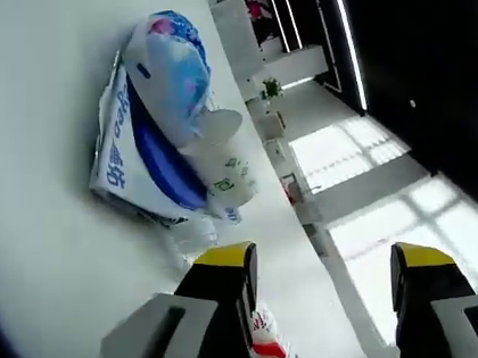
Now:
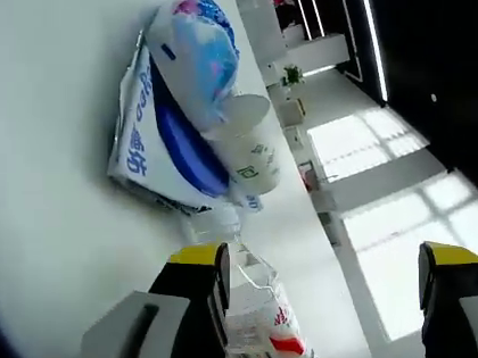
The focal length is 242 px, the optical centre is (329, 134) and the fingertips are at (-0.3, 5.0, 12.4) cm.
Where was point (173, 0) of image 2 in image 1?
[147, 20]
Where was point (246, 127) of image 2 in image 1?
[220, 142]
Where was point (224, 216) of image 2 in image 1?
[202, 226]
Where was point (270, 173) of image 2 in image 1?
[246, 185]
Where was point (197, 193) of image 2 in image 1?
[175, 206]
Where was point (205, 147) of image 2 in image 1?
[181, 161]
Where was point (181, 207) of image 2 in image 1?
[160, 219]
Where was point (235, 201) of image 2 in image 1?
[213, 214]
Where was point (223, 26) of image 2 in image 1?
[195, 44]
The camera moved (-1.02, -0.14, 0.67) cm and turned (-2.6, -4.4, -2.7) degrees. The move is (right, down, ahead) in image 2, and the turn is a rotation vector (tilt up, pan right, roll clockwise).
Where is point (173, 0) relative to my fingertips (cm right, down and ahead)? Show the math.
Match in image 1: (147, 20)
Lens distortion: too large to triangulate
Depth ≈ 13.5 cm
Right of the camera ≈ -12.0 cm
Down from the camera ≈ -10.2 cm
From the fingertips = (right, down, depth) - fingertips = (-12.0, -10.2, 13.5) - (-0.3, 5.0, 12.4) = (-11.7, -15.2, 1.1) cm
Between the fingers? no
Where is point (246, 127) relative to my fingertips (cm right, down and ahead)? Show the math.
Match in image 1: (220, 142)
Lens distortion: small
Without the rotation = (220, 142) rotated by (2.6, 4.4, 2.7) degrees = (242, 126)
Shift in x = 242 - 246 = -4 px, too small to triangulate
Depth ≈ 19.2 cm
Right of the camera ≈ -6.9 cm
Down from the camera ≈ -0.5 cm
From the fingertips = (right, down, depth) - fingertips = (-6.9, -0.5, 19.2) - (-0.3, 5.0, 12.4) = (-6.6, -5.5, 6.8) cm
Between the fingers? no
